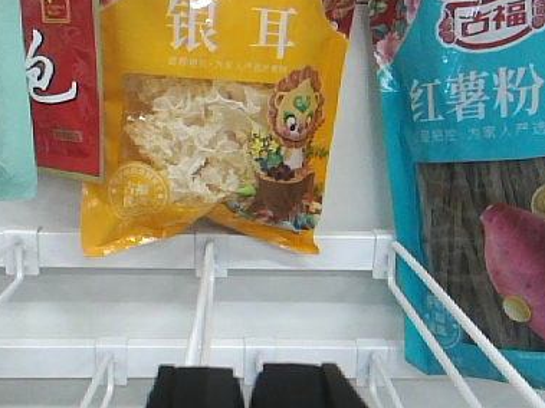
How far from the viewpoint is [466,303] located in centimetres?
51.7

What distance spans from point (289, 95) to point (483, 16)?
0.446 feet

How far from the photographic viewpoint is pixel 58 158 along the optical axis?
0.48 meters

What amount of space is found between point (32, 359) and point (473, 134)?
0.38m

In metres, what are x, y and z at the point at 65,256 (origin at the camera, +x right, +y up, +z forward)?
(-0.161, -0.041, 0.544)

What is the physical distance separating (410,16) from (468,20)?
0.149 feet

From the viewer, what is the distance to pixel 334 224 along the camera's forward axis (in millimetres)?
578

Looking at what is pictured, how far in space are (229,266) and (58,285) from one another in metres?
0.15

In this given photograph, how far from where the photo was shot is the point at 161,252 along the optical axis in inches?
21.68

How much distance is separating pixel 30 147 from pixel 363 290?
372 millimetres

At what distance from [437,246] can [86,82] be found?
0.894ft

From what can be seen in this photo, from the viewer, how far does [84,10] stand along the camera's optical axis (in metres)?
0.45

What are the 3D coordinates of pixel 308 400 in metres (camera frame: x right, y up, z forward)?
(0.005, -0.031, 0.110)

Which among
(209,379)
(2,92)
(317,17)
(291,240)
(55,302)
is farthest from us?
(55,302)

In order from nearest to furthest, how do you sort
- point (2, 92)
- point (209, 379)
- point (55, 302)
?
1. point (209, 379)
2. point (2, 92)
3. point (55, 302)

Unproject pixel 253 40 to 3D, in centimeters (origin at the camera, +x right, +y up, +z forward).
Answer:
(-1.3, 10.8, 47.3)

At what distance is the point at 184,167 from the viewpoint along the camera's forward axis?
1.582 feet

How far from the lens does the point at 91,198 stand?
0.49 m

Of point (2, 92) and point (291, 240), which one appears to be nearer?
point (2, 92)

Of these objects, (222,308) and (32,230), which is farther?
(222,308)

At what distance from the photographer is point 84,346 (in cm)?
56.8

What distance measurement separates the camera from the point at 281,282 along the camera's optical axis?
1.935 ft
